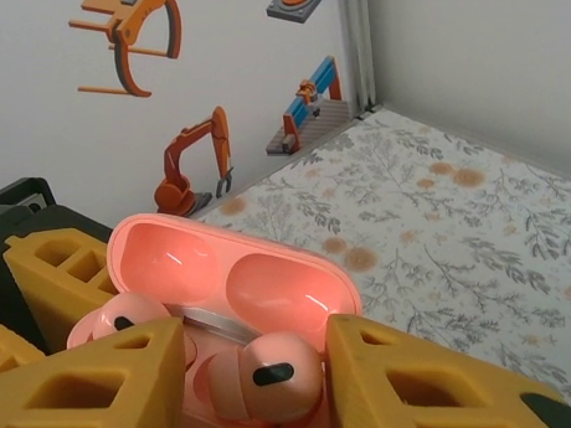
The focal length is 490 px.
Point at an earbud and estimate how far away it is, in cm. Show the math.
Pixel: (268, 380)
Edge pixels: (210, 385), (322, 373)
Apparent size = sqrt((322 - 210)**2 + (385 - 373)**2) = 113 px
Real size ~ 2.1 cm
Depth = focal length * real size / apparent size = 490 * 2.1 / 113 = 9.1 cm
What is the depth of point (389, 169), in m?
0.721
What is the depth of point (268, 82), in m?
0.809
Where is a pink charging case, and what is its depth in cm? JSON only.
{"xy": [268, 287], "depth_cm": 10.7}
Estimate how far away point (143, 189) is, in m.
0.754
